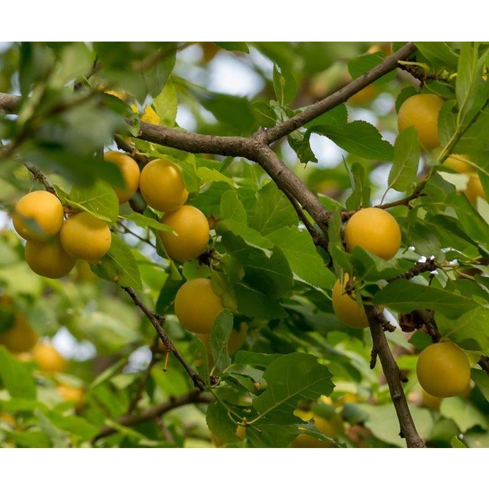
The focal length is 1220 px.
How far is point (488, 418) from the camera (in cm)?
88.9
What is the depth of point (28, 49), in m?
0.456
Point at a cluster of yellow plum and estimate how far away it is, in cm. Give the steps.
Position in the image: (57, 234)
Endpoints: (13, 213), (101, 256)
Apparent size = sqrt((101 - 13)^2 + (256 - 213)^2) = 98 px
Physical size: about 5.0 cm
Depth = focal length * physical size / apparent size = 1220 * 5.0 / 98 = 62.2 cm
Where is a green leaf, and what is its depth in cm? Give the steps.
Position in the image: (422, 298)
Endpoints: (377, 292), (475, 305)
Apparent size = sqrt((475 - 377)^2 + (305 - 292)^2) = 99 px
Physical size: about 4.8 cm
Depth = focal length * physical size / apparent size = 1220 * 4.8 / 99 = 59.2 cm
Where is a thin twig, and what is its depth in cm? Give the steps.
Position in the image: (393, 382)
Endpoints: (368, 305), (415, 447)
Apparent size = sqrt((415 - 368)^2 + (447 - 305)^2) = 150 px
Physical size: about 7.6 cm
Depth = focal length * physical size / apparent size = 1220 * 7.6 / 150 = 61.8 cm
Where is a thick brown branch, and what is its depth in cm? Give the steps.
Position in the image: (340, 95)
Endpoints: (266, 141), (414, 47)
Apparent size = sqrt((414 - 266)^2 + (141 - 47)^2) = 175 px
Physical size: about 9.4 cm
Depth = focal length * physical size / apparent size = 1220 * 9.4 / 175 = 65.5 cm
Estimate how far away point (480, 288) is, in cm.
65.4
